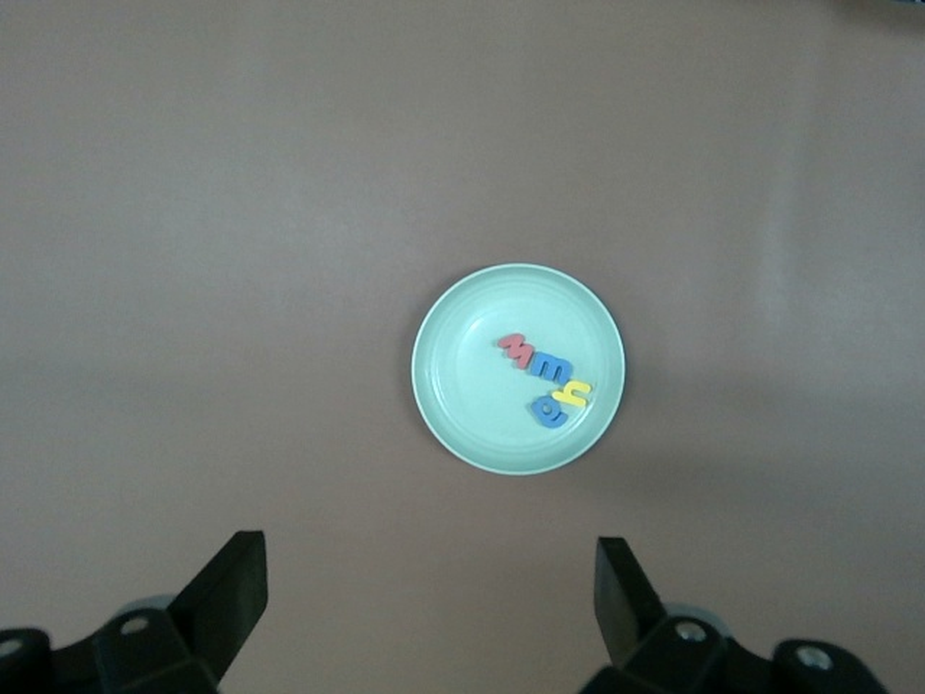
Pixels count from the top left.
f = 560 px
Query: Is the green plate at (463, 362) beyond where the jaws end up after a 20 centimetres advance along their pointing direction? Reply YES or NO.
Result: YES
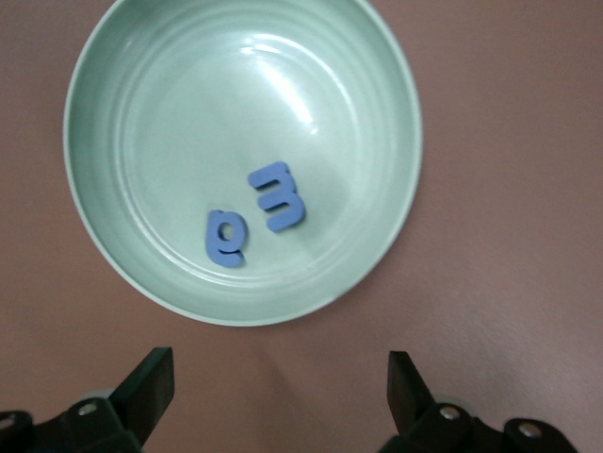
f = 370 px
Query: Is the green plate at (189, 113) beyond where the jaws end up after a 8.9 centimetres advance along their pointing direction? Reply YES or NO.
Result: NO
